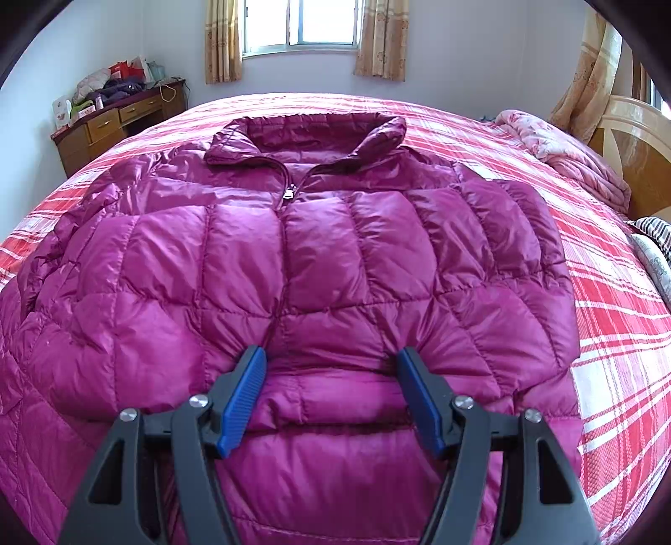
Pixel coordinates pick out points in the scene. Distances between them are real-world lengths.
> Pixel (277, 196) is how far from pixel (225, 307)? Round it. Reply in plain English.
Pixel (277, 196) lies at a distance from pixel (225, 307) of about 11 centimetres.
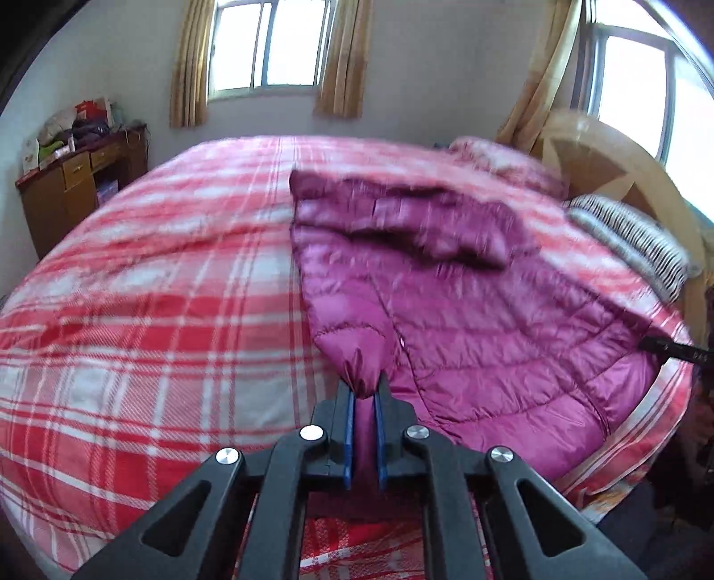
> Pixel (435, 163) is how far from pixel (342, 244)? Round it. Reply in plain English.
Pixel (435, 163) lies at a distance from pixel (342, 244) of about 94 centimetres.
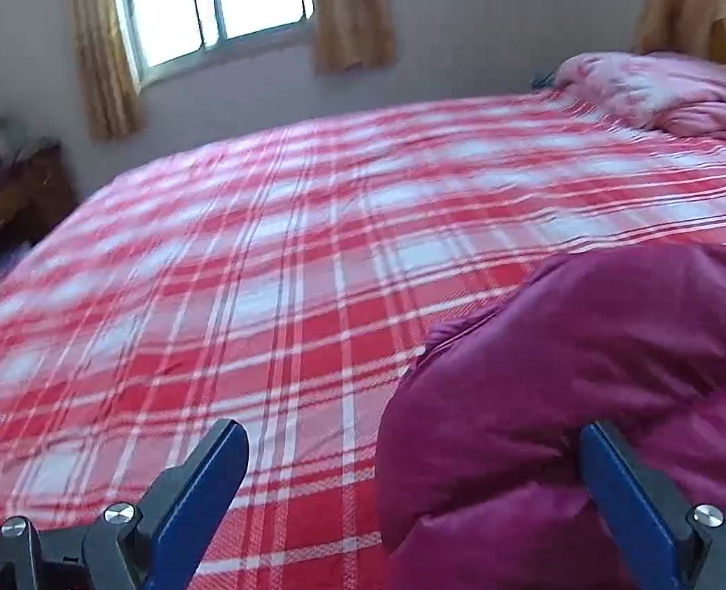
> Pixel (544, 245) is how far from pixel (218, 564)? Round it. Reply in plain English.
Pixel (544, 245) lies at a distance from pixel (218, 564) of about 36 centimetres.
